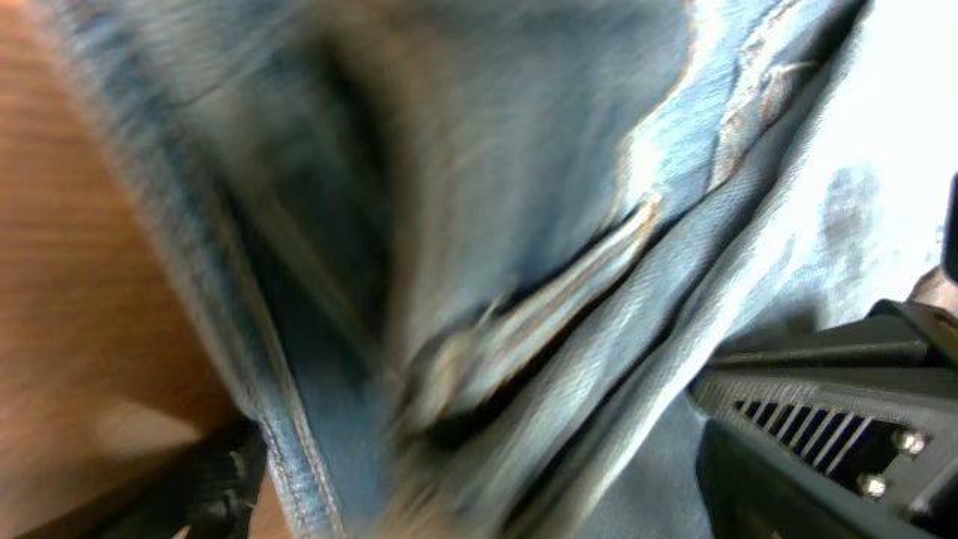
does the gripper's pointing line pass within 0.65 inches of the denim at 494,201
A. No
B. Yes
A.
